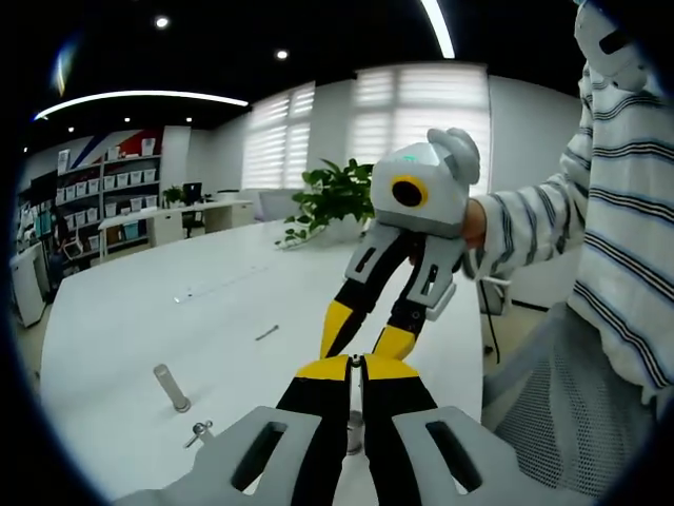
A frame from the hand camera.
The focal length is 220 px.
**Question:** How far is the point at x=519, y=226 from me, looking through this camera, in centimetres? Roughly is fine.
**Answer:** Depth: 19 cm.

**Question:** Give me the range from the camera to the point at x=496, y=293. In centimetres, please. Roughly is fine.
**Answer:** The point at x=496, y=293 sits about 118 cm away.

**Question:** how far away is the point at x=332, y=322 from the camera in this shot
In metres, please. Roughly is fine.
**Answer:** 0.16 m or so.

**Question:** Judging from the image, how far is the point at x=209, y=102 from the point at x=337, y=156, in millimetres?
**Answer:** Straight line: 3387 mm.

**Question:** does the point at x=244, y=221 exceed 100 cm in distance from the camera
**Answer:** Yes.

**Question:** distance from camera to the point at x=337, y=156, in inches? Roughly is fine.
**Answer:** Somewhere near 107 in.

